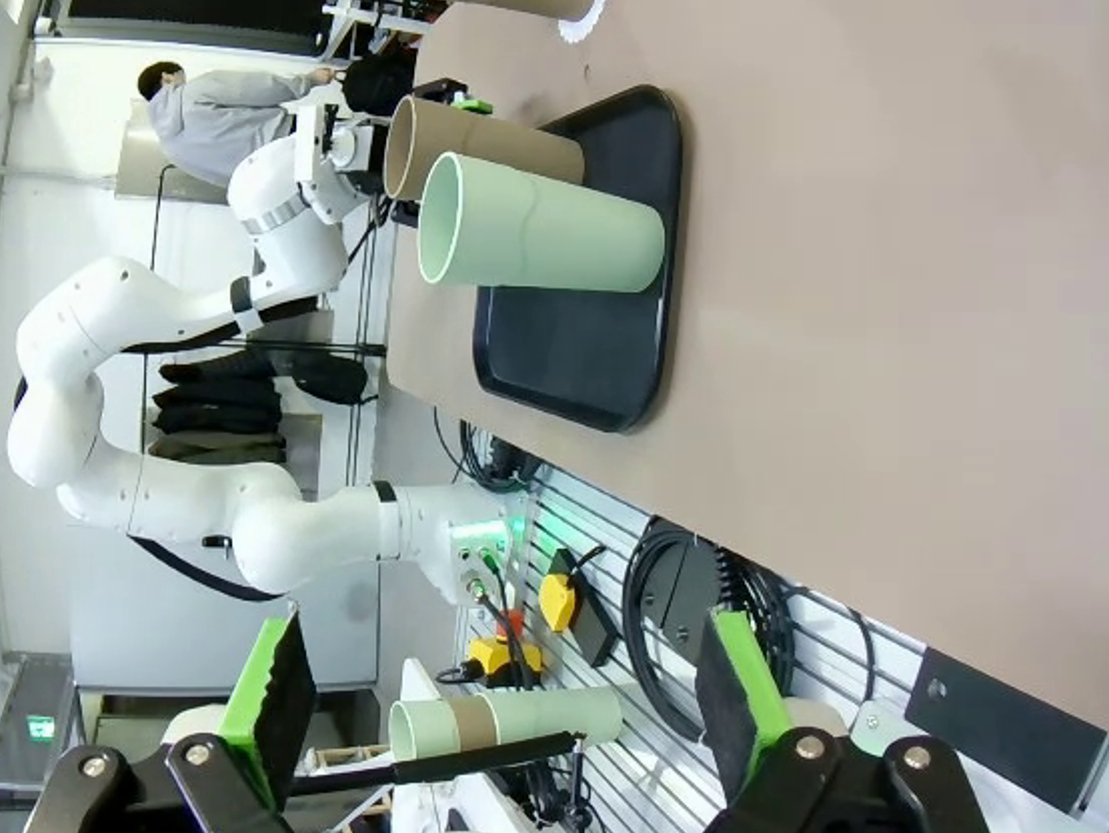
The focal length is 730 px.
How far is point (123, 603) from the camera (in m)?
4.085
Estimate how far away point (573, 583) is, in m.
0.852
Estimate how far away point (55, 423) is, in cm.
77.7
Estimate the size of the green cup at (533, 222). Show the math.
Physical size ≈ 17.2 cm
Edge pixels: (421, 217), (663, 228)
Apparent size = √((663 − 421)² + (228 − 217)²) = 242 px
